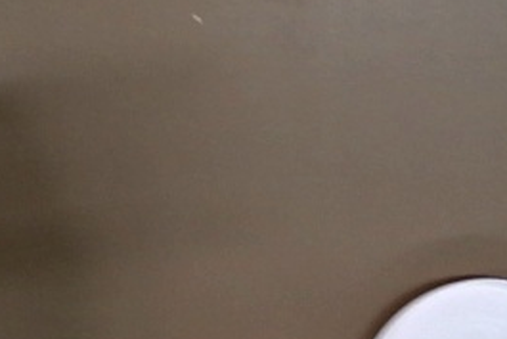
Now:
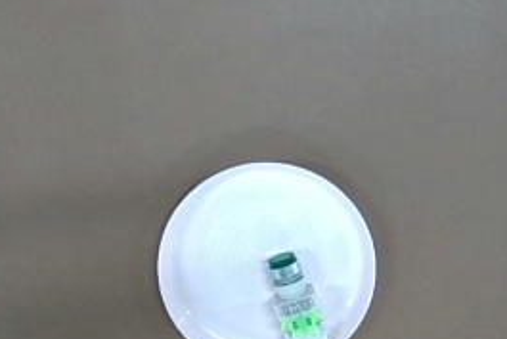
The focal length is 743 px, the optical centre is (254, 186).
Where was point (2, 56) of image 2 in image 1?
[183, 152]
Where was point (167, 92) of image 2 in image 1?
[374, 196]
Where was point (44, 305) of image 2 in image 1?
out of view
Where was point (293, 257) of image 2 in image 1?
out of view
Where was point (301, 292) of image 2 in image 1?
out of view
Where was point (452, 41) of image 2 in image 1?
out of view
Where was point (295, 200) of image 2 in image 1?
out of view
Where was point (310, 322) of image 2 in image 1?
out of view
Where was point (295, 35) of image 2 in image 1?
out of view
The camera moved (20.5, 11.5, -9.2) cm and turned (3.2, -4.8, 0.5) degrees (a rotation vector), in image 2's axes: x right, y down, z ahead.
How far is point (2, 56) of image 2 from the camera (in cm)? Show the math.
Same point in image 1: (183, 152)
Lens distortion: small
Corrected for the turn = (183, 152) rotated by (-3.2, 4.8, -0.5) degrees = (245, 194)
Parallax in x = 245 − 2 = 243 px
Pixels from centre = 245 − 254 = -9 px
Depth = (focal length × move right − pixels from centre × move ahead) / parallax = (743 × 20.5 − (-9) × (-9.2)) / 243 = (15231.5 − 82.8) / 243 = 15148.7 / 243 = 62.3 cm
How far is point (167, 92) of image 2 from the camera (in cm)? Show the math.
Same point in image 1: (374, 196)
Lens distortion: small
Corrected for the turn = (374, 196) rotated by (-3.2, 4.8, -0.5) degrees = (440, 237)
Parallax in x = 440 − 167 = 273 px
Pixels from centre = 440 − 254 = 186 px
Depth = (focal length × move right − pixels from centre × move ahead) / parallax = (743 × 20.5 − 186 × (-9.2)) / 273 = (15231.5 − (-1711.2)) / 273 = 16942.7 / 273 = 62.1 cm
